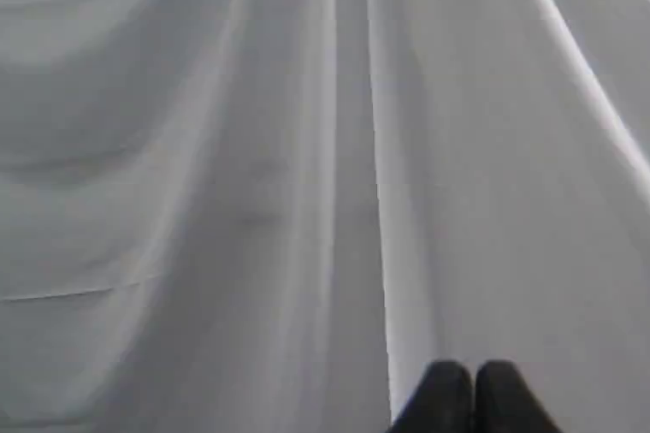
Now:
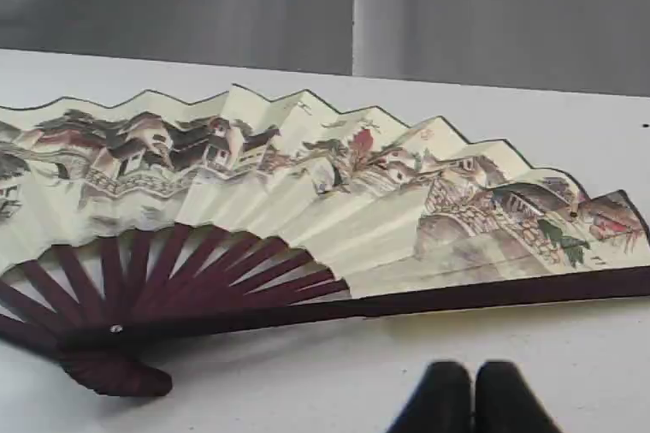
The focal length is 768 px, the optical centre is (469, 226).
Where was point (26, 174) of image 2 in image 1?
out of view
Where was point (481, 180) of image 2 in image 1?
out of view
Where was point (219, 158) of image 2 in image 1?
out of view
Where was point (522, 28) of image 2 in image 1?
[545, 360]
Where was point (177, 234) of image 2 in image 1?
out of view
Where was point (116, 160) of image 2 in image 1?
out of view
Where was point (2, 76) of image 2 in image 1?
out of view
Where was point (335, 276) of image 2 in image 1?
out of view
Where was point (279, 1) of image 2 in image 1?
[318, 367]
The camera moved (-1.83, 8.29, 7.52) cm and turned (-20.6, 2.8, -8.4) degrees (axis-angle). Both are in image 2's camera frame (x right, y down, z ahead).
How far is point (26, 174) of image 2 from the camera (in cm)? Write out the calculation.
Same point in image 1: out of view, so can't triangulate
Depth by eye: about 50.6 cm
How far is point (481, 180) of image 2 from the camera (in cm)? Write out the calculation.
Same point in image 1: out of view, so can't triangulate
Depth by eye: about 51.5 cm
